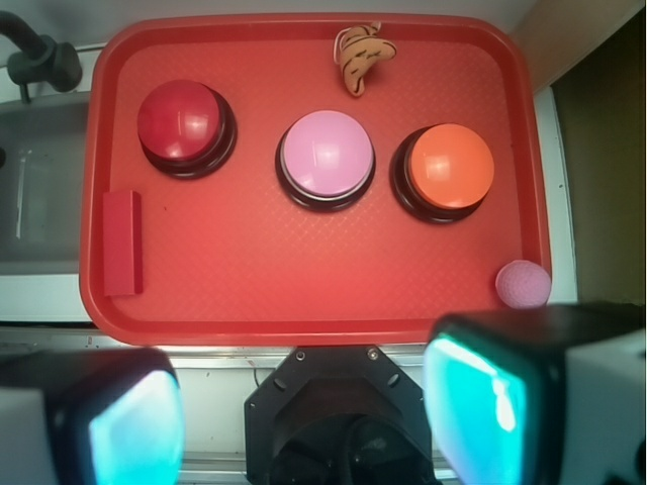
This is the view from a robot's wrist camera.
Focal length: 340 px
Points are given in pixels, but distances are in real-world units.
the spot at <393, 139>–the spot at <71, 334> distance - 34.2 cm.
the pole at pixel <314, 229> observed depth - No pole in this image.
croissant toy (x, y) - <360, 56>
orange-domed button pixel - <452, 167>
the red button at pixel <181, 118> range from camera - 26.3 cm.
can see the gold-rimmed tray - No.
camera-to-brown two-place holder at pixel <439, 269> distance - Can't see any brown two-place holder.
